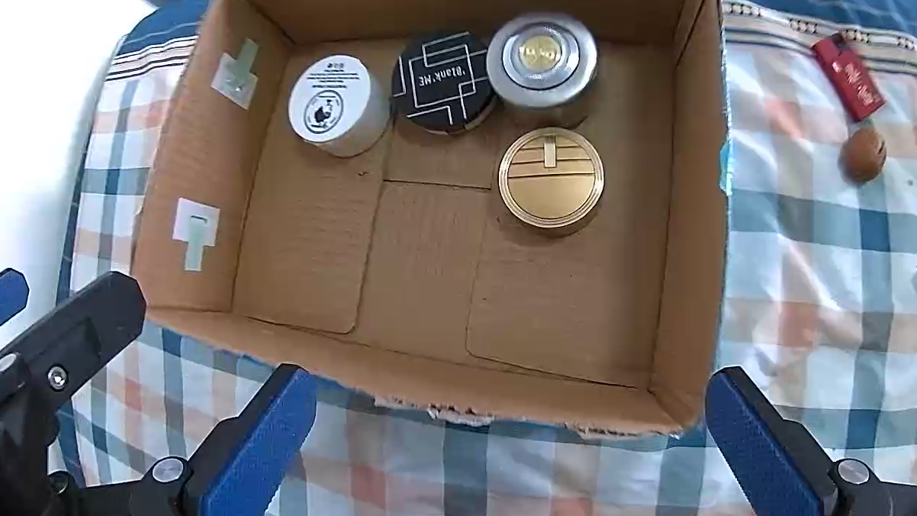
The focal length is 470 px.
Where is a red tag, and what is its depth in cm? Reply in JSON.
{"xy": [857, 92], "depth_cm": 28.5}
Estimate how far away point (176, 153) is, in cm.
26.5
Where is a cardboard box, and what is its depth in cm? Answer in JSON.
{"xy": [383, 271], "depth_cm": 33.2}
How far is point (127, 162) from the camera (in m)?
0.407
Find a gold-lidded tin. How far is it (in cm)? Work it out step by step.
Pixel: (552, 175)
Edge pixels: (503, 155), (598, 202)
Size in pixels = sqrt((598 - 503)^2 + (202 - 155)^2) = 106 px
True size ≈ 7.0 cm
Distance = focal length * true size / size in pixels = 470 * 7.0 / 106 = 31.0 cm
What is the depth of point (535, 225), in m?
0.298
